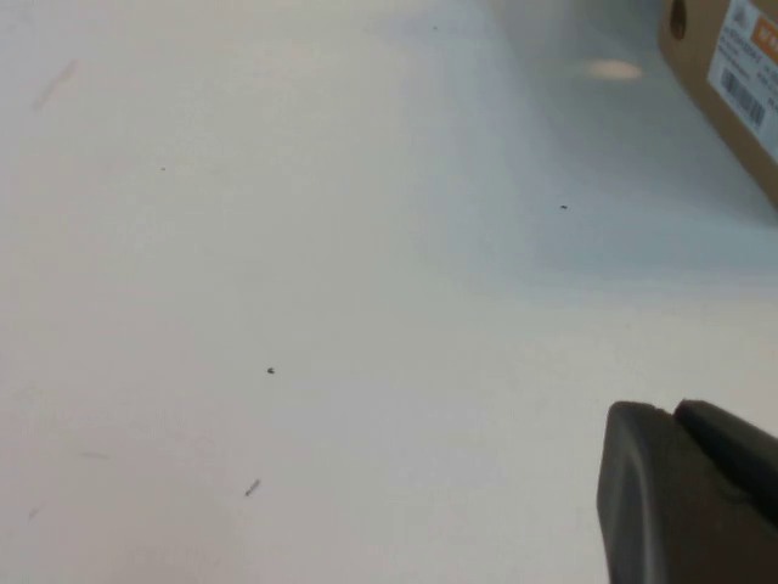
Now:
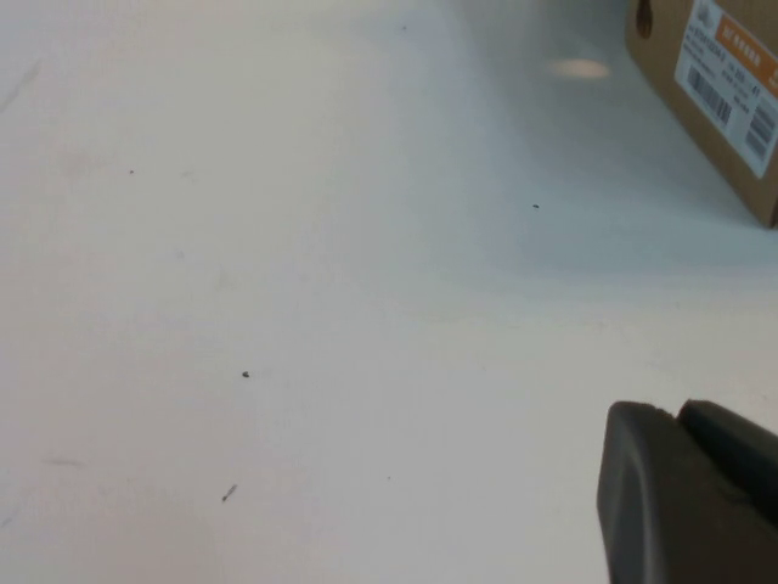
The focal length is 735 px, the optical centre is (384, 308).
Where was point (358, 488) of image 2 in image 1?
[378, 486]
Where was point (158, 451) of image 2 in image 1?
[181, 445]
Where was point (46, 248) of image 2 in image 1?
[77, 243]
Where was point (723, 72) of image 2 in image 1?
[758, 74]
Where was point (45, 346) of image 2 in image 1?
[73, 339]
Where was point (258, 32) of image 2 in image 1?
[288, 32]
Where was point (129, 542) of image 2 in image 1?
[151, 533]
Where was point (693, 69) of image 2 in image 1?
[727, 71]
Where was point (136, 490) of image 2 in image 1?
[159, 483]
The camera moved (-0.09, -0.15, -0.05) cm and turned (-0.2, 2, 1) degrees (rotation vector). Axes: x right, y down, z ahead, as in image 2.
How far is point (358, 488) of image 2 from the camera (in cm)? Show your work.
Same point in image 1: (378, 486)
Lens distortion: small
Corrected for the turn = (378, 486) rotated by (0.2, -2, -1) degrees = (355, 484)
Shift in y = 484 - 488 = -4 px, too small to triangulate
Depth ≈ 24.2 cm
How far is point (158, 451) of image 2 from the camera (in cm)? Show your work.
Same point in image 1: (181, 445)
Lens distortion: small
Corrected for the turn = (181, 445) rotated by (0.2, -2, -1) degrees = (156, 448)
Shift in y = 448 - 451 = -3 px, too small to triangulate
Depth ≈ 25.1 cm
